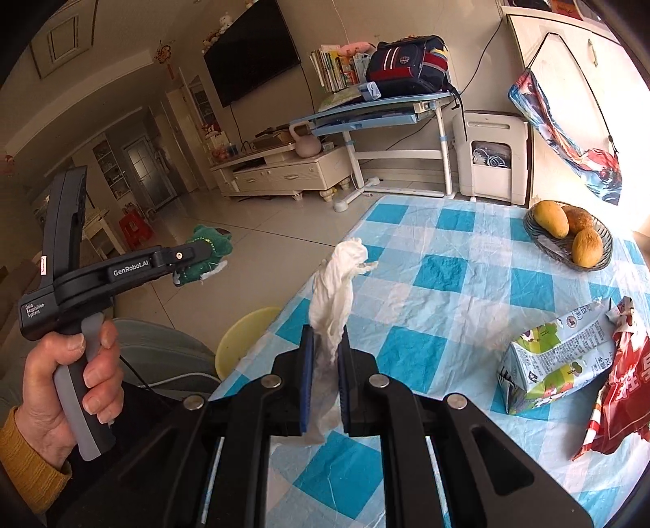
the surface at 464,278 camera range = 240 millimeters
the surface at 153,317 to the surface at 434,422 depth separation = 1111 millimeters
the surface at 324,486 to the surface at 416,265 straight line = 244 millimeters
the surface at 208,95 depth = 2093 millimeters
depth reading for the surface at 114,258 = 111 millimeters
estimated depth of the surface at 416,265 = 279 millimeters
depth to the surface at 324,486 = 129 millimeters
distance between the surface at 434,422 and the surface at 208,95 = 3203 millimeters
